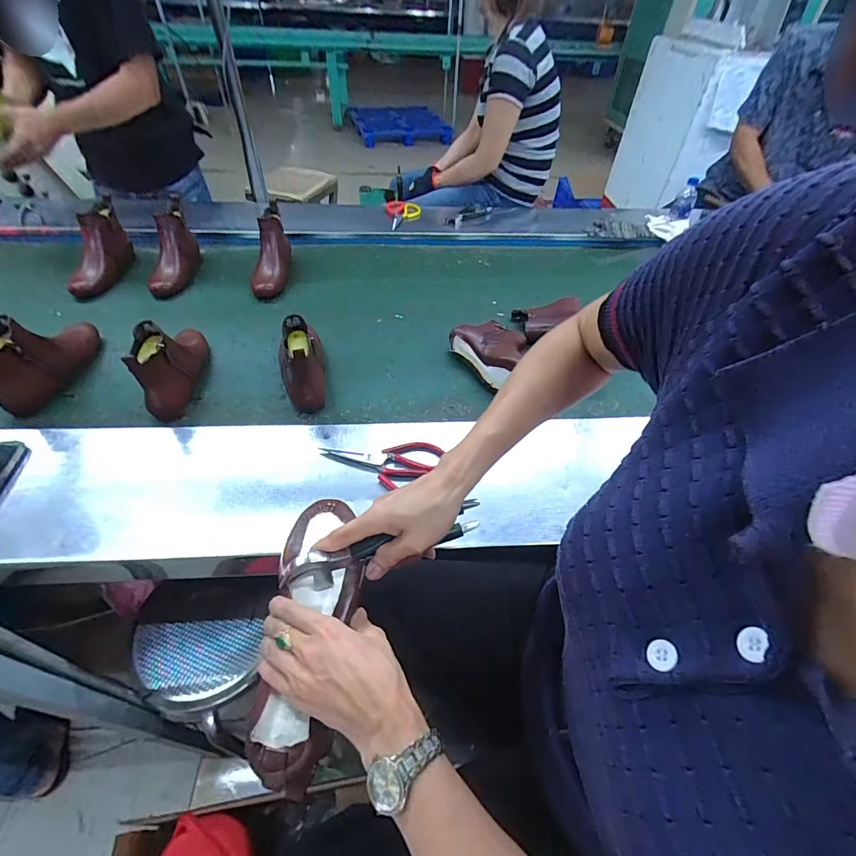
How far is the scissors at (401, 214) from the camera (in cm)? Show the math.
Opposite edges: (385, 211), (421, 211)
True size parallel to the image plane ≈ 12.0 cm
Size in pixels = 421 − 385 = 36 px
Focal length ≈ 410 px
Depth = focal length × true size / size in pixels = 410 × 12.0 / 36 = 136.7 cm
